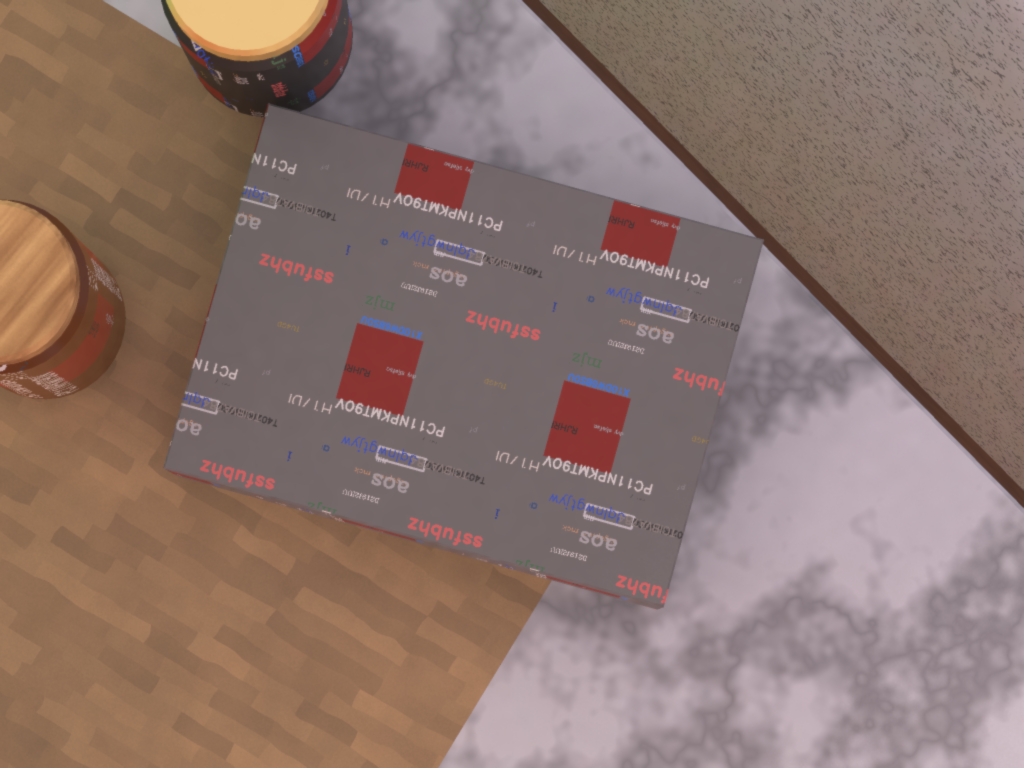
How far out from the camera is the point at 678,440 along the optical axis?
52.30 inches

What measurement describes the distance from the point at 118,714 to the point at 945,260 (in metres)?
0.61

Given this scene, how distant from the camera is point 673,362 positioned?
52.41 inches

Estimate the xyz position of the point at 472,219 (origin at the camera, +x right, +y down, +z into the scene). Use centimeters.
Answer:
(-1.6, -6.8, 133.6)

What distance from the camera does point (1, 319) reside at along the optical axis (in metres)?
1.25

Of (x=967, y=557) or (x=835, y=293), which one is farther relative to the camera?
(x=835, y=293)

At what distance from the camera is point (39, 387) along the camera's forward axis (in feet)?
4.37

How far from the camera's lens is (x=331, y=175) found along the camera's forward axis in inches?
52.67

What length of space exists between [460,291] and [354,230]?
5.1 cm

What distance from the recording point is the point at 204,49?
4.211 ft

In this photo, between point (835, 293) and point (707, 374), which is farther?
point (835, 293)

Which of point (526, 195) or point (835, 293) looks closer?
point (526, 195)

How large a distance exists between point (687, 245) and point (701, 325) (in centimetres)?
3.4

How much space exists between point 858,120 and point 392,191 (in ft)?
1.38

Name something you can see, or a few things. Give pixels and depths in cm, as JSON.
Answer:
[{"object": "box", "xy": [464, 356], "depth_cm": 133.1}]

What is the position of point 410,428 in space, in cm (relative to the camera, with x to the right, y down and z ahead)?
(-4.2, 1.8, 132.9)

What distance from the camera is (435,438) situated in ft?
4.36

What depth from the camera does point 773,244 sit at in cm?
217.6
